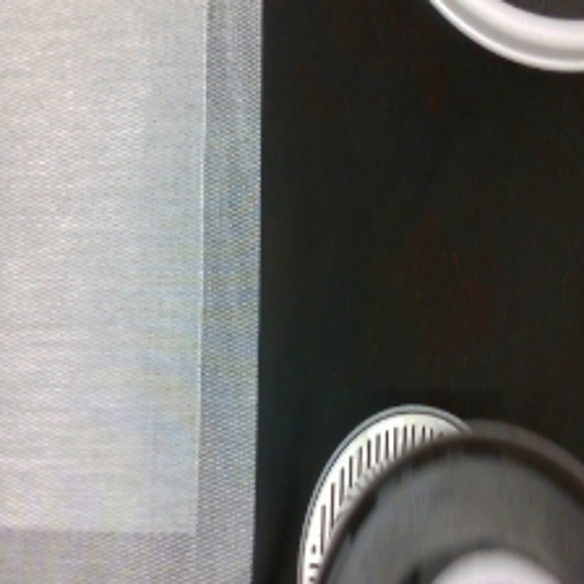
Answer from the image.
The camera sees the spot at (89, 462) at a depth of 462 millimeters.
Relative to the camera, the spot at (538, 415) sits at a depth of 429 millimeters.
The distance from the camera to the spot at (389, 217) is 449 millimeters.
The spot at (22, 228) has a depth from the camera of 480 millimeters.
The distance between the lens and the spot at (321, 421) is 444 millimeters.
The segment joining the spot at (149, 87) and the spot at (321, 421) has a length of 207 millimeters.
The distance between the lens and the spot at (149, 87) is 476 millimeters.
